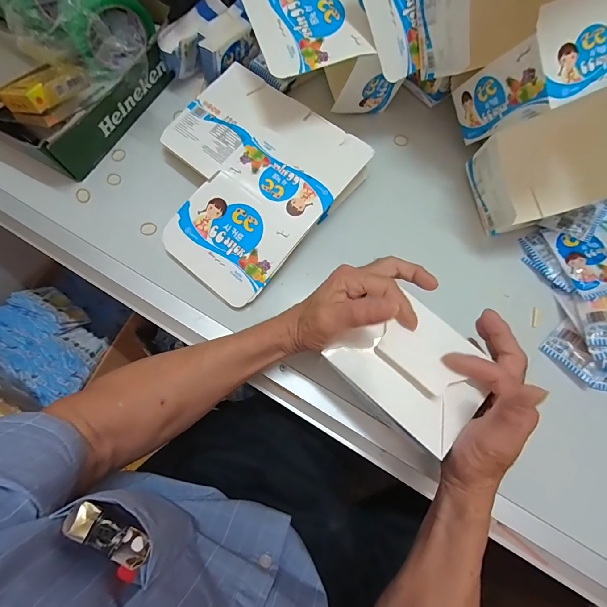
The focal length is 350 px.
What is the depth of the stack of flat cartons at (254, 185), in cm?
45.4
